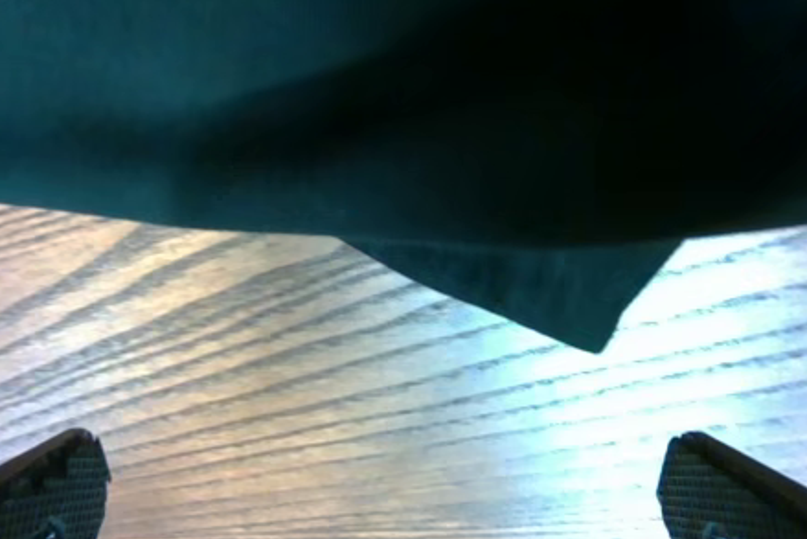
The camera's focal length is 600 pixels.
Question: Is the dark fabric at (63,91) to the gripper's left or to its right? Answer in JSON.
Answer: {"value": "left"}

Question: Does the robot need to move its hand up or down, as its camera sees things, to point at the dark fabric at (63,91)? Answer in JSON.
Answer: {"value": "up"}

Question: Advance the TCP 1.3 inches along its approach direction: would it remain short of the dark fabric at (63,91)? Answer in JSON.
Answer: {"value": true}

